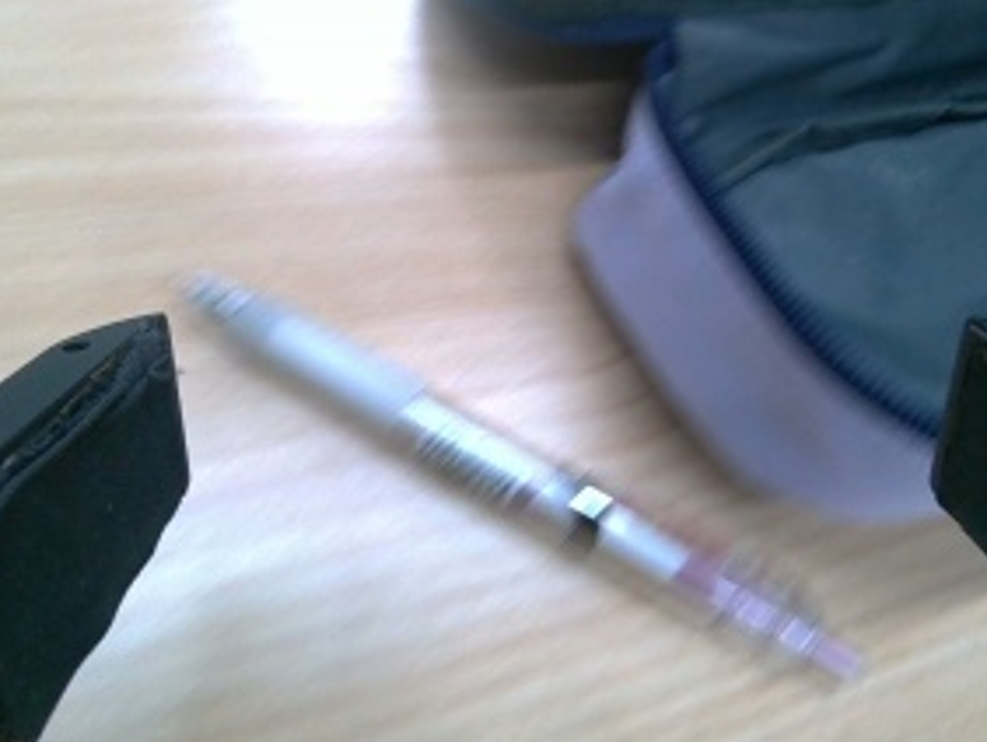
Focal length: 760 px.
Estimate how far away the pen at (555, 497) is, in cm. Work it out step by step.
Real size ≈ 15.3 cm
Endpoints: (186, 286), (857, 671)
Size in the image = √((857 − 186)² + (671 − 286)²) = 774 px
Distance = focal length × real size / size in the image = 760 × 15.3 / 774 = 15.0 cm
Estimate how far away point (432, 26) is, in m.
0.214
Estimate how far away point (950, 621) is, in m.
0.153
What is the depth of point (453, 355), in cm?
16.2
